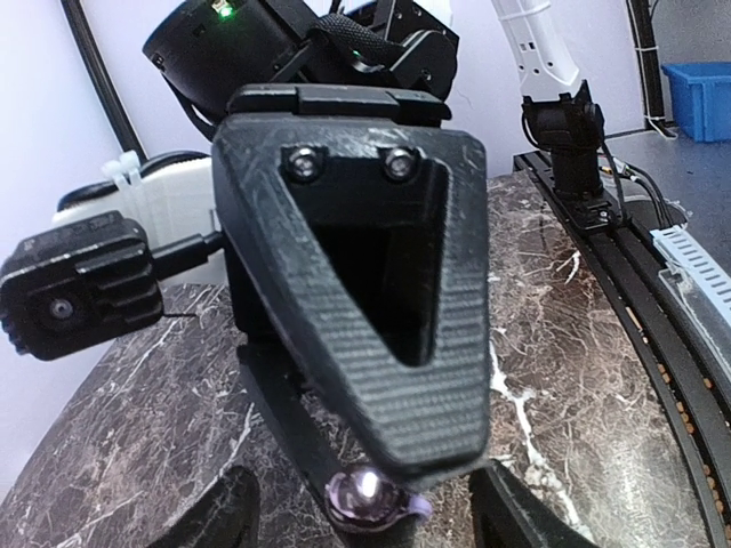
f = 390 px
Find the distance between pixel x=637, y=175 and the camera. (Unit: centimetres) 43.5 centimetres
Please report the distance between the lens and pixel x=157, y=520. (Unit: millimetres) 256 millimetres
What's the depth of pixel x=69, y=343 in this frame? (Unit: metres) 0.098 metres
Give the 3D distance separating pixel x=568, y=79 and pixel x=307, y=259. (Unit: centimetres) 40.2 centimetres
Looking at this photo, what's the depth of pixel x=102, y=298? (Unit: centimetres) 9.8 centimetres
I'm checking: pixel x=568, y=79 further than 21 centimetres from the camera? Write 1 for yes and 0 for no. 1
